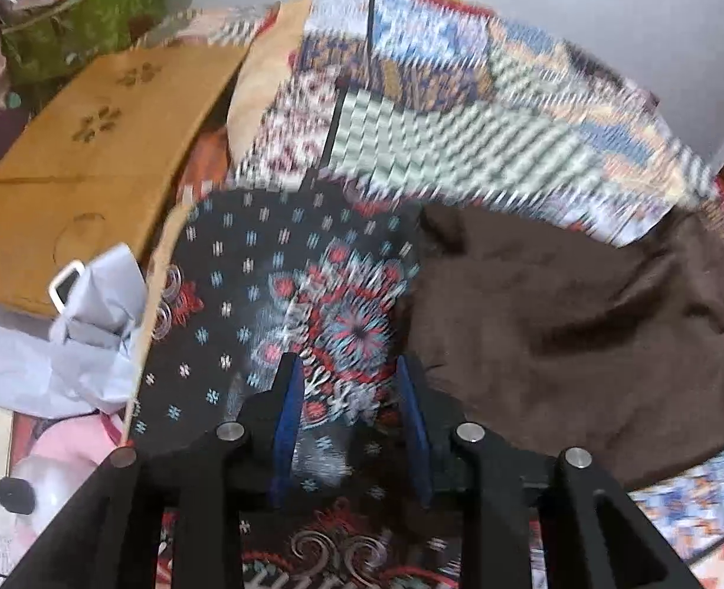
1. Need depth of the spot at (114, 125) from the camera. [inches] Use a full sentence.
The camera's distance to the spot at (114, 125) comes out to 13.6 inches.
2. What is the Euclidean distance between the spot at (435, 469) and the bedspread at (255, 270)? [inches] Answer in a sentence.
The Euclidean distance from the spot at (435, 469) to the bedspread at (255, 270) measures 5.9 inches.
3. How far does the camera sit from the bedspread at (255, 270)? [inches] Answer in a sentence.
From where the picture was taken, the bedspread at (255, 270) is about 7.6 inches away.
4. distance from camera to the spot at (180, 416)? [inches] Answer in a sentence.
The range from the camera to the spot at (180, 416) is 6.1 inches.
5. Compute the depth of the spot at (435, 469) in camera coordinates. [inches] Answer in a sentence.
Looking through the camera, the spot at (435, 469) is about 2.8 inches away.
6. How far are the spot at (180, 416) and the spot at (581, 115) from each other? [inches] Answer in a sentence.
The segment joining the spot at (180, 416) and the spot at (581, 115) has a length of 20.9 inches.
